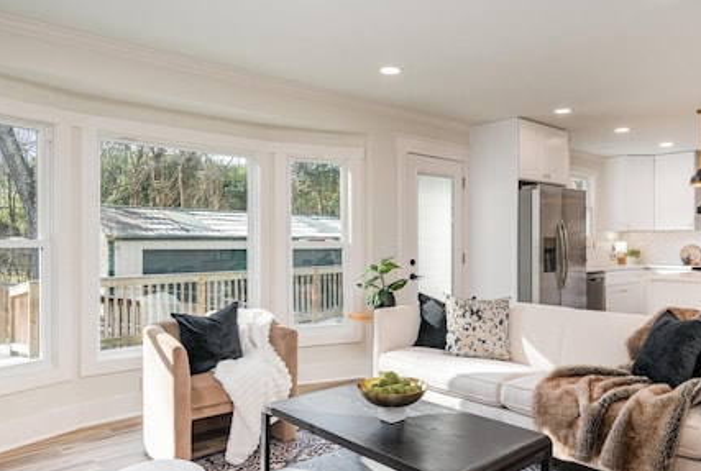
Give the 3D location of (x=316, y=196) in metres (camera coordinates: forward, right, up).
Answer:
(5.10, -0.29, 0.35)

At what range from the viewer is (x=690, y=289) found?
476cm

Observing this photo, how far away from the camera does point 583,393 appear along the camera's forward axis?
2670 millimetres

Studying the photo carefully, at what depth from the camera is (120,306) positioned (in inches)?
168

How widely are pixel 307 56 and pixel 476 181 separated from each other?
2615 millimetres

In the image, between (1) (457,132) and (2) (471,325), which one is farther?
(1) (457,132)

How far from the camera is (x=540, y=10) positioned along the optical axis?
293cm

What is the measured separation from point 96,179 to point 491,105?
10.7 feet

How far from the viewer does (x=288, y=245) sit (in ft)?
16.1

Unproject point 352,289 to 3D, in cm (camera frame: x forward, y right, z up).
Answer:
(514, 3, -51)

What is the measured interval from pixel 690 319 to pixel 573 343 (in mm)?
740

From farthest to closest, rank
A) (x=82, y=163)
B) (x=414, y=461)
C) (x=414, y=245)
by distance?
1. (x=414, y=245)
2. (x=82, y=163)
3. (x=414, y=461)

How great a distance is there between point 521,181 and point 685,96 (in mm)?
1668

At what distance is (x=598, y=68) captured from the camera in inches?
151

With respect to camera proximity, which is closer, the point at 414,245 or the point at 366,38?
the point at 366,38

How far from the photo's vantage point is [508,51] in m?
3.58

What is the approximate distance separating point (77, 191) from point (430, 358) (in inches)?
104

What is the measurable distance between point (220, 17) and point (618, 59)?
258 centimetres

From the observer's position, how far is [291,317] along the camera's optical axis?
4.93 m

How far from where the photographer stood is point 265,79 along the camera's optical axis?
4405mm

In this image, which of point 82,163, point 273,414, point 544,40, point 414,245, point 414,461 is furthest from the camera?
point 414,245

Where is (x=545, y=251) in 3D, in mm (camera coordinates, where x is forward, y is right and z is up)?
(5495, 2020, -169)

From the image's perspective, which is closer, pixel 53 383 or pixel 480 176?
pixel 53 383
